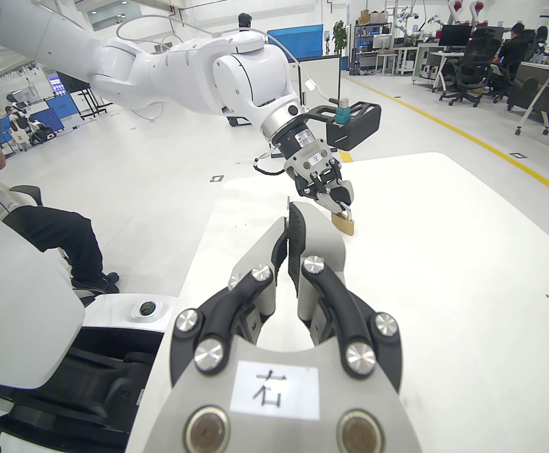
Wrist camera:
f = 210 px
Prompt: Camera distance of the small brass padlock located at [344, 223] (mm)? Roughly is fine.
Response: around 349 millimeters

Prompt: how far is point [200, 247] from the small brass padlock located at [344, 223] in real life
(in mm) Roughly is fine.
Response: around 274 millimeters

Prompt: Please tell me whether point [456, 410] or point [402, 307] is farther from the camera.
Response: point [402, 307]

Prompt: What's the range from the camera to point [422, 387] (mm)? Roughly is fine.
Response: around 180 millimeters

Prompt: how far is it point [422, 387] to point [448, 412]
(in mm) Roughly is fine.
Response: around 28 millimeters

